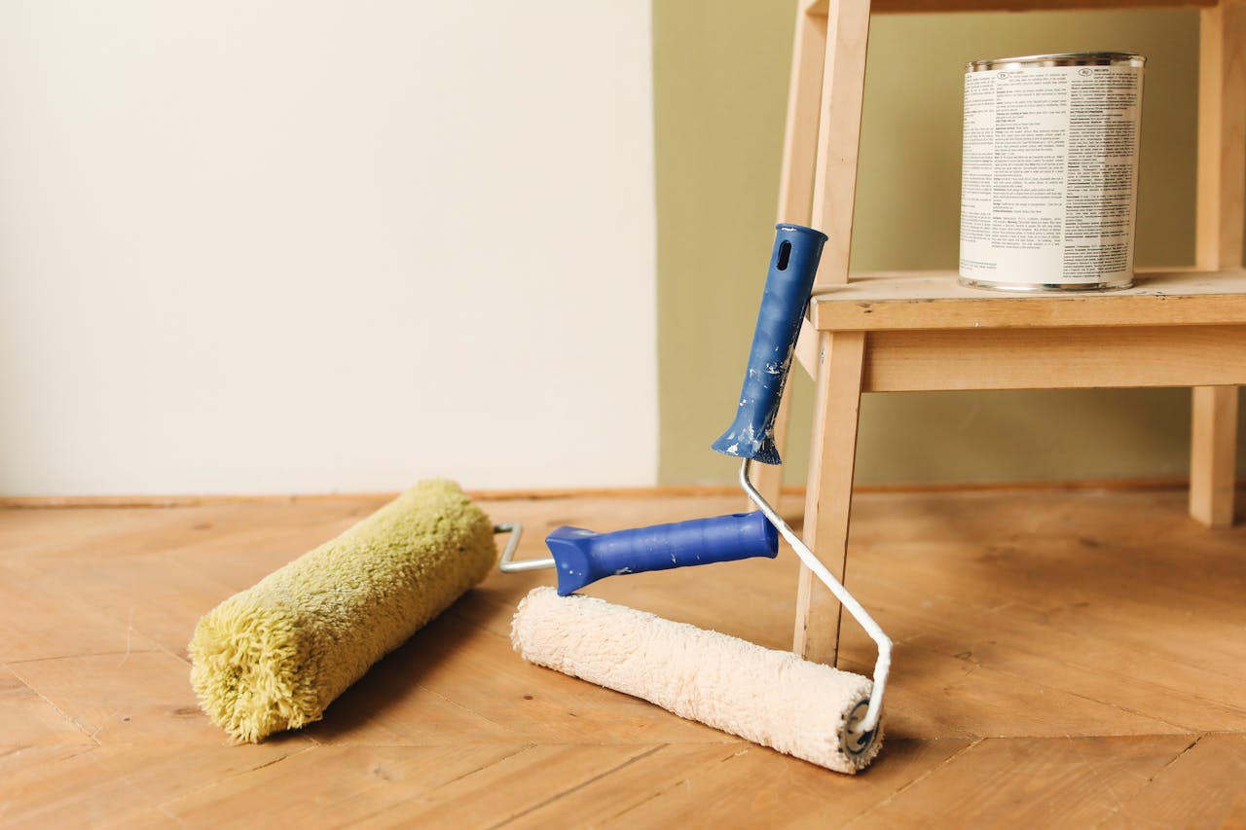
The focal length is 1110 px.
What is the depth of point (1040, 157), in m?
0.781
